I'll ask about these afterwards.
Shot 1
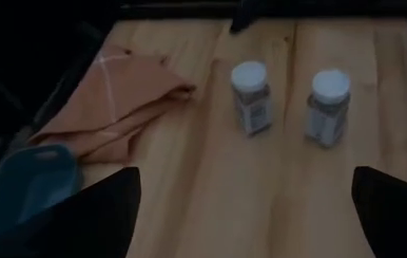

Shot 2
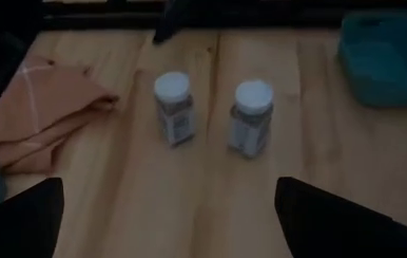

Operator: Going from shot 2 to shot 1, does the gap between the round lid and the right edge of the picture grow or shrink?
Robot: shrink
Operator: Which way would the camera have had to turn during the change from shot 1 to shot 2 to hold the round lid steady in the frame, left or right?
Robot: left
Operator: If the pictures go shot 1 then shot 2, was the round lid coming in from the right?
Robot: yes
